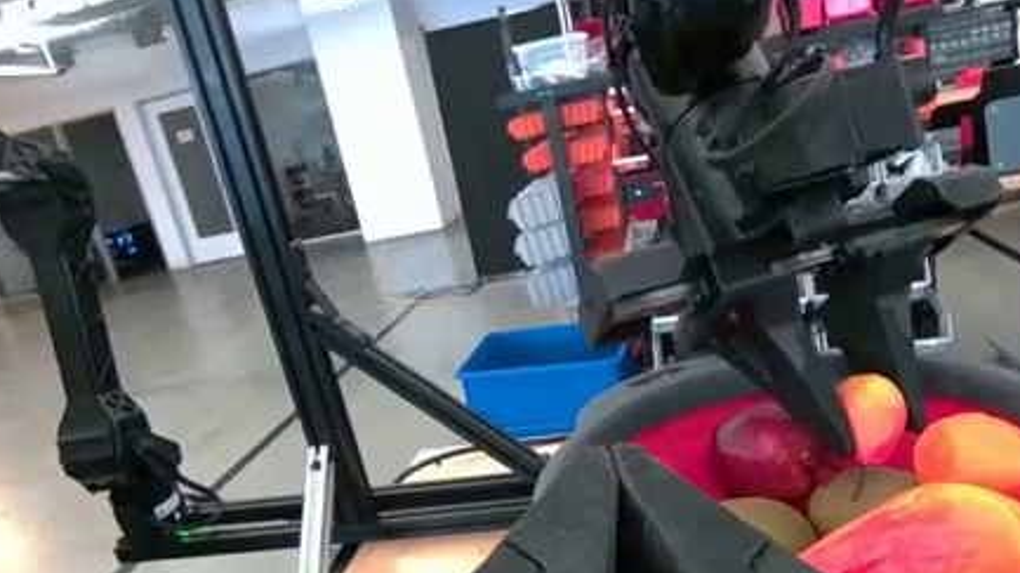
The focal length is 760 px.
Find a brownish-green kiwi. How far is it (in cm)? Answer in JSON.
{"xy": [865, 484], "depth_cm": 29.4}
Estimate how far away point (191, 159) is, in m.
5.34
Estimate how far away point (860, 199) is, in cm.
32.1
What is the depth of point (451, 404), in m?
0.68
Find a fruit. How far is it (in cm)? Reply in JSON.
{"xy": [981, 451], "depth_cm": 25.9}
